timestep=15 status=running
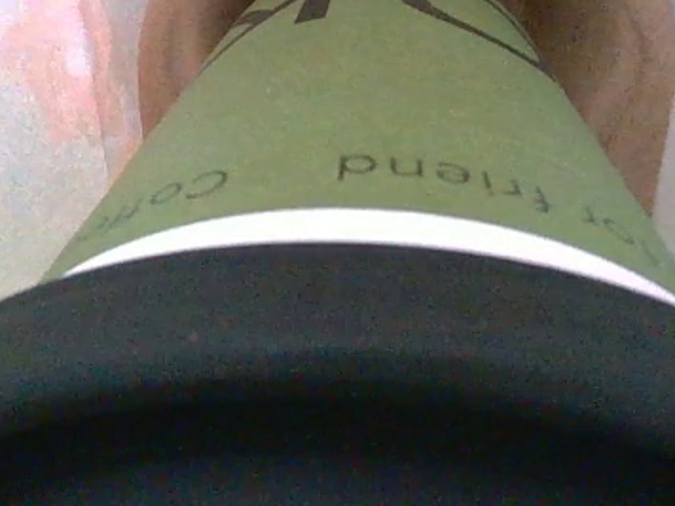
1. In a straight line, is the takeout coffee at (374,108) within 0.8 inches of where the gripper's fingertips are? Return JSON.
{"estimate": false}
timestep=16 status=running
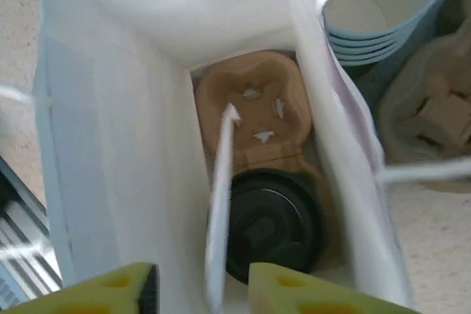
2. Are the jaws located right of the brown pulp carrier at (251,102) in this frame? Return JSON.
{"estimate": false}
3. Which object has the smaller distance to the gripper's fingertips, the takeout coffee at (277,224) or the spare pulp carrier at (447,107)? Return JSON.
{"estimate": "takeout coffee"}
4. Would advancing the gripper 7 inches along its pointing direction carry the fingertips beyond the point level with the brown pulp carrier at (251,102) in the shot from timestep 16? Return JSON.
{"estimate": false}
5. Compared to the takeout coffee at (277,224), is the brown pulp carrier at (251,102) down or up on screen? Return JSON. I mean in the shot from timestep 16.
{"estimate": "up"}
